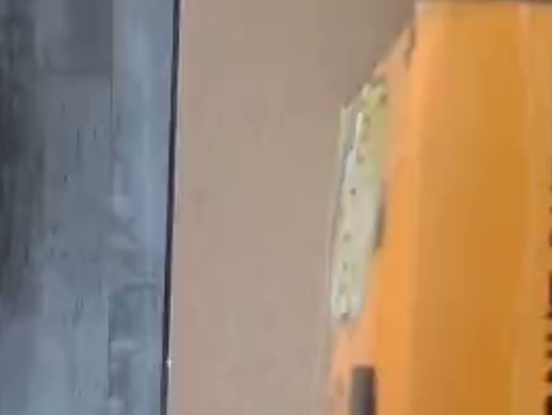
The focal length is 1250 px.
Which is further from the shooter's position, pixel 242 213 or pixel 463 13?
pixel 242 213

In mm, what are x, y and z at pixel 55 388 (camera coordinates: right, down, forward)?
(-174, 142, 999)

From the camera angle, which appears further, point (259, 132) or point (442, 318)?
point (259, 132)

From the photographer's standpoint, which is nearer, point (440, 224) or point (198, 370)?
point (440, 224)

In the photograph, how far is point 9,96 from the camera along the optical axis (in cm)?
100.1

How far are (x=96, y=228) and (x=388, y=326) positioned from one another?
2.873 ft

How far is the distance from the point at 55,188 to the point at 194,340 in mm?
738

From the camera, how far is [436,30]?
13.5 cm

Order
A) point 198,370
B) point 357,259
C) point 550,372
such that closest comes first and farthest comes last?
point 550,372, point 357,259, point 198,370

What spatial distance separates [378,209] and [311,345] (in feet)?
0.429

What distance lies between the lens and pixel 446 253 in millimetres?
135

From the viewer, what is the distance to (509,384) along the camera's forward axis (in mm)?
134

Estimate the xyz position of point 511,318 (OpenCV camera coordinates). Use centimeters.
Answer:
(2.5, 1.1, 13.4)

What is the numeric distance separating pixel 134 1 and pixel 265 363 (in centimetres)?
75.8

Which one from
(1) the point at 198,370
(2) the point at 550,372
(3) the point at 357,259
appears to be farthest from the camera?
(1) the point at 198,370

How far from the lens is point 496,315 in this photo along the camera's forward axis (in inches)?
5.28

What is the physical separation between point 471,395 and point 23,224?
2.932 ft

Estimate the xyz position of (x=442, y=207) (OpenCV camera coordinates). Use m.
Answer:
(0.018, 0.000, 0.135)

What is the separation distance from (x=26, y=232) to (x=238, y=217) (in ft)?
2.439

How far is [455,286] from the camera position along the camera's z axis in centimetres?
13.5

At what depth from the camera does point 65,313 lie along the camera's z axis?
1.000 meters

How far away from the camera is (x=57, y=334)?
1000 millimetres

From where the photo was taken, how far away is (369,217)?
0.164m
